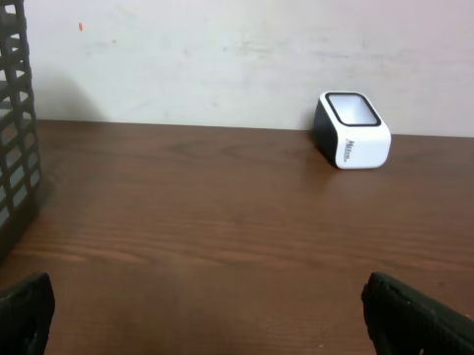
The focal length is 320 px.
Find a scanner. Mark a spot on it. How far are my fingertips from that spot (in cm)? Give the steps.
Where the fingertips would meet: pixel (202, 291), depth ≈ 9.5 cm
Scanner: pixel (353, 128), depth ≈ 46.2 cm
Ahead = object depth - fingertip depth = 46.2 - 9.5 = 36.7 cm
Right of the fingertips ≈ 21.4 cm
Down from the fingertips ≈ -10.6 cm
Total distance = √(ahead² + right² + down²) = √(36.7² + 21.4² + (-10.6)²) = 43.8 cm
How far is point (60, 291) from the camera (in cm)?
28.4
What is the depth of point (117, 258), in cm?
32.1
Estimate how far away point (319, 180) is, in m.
0.463
